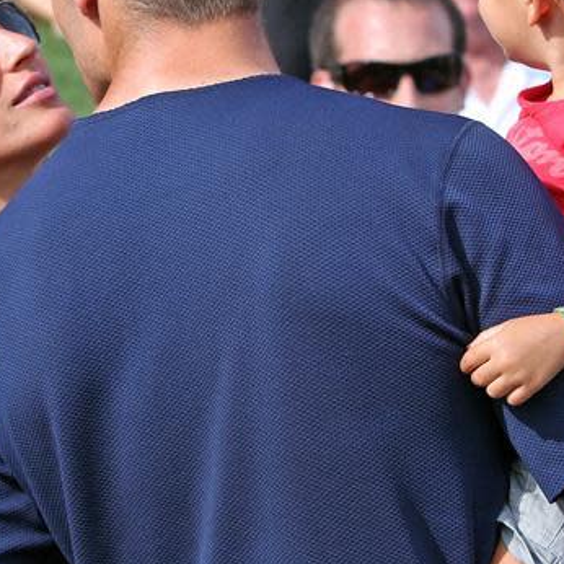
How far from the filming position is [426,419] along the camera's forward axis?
13.7ft

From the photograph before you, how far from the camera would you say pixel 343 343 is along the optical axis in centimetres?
412

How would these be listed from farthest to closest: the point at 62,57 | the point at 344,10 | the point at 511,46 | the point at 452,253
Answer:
the point at 62,57 > the point at 344,10 > the point at 511,46 > the point at 452,253

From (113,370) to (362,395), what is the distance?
11.5 inches

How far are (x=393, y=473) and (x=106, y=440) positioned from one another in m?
0.34

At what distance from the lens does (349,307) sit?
4.10m

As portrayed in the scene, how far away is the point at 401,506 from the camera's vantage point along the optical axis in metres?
4.18

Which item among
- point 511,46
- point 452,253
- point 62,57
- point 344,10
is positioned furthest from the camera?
point 62,57

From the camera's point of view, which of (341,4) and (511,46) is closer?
(511,46)

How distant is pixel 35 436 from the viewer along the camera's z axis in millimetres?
4356

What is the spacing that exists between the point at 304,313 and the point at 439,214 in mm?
185

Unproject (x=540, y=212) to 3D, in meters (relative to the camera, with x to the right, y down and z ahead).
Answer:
(0.27, -0.07, 4.07)

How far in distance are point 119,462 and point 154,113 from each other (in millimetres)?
384

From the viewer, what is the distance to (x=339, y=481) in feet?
13.7

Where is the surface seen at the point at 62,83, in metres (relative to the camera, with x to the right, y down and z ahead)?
(-1.17, -1.06, 21.17)

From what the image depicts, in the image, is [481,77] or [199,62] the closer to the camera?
[199,62]

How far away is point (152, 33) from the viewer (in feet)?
14.5

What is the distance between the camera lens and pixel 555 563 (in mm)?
4283

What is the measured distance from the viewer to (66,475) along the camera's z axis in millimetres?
4337

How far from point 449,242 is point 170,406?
0.38 metres

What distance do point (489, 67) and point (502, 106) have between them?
2.70 feet

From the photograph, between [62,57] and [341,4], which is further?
[62,57]

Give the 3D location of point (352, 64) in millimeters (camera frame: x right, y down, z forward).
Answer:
(158, -485, 8831)
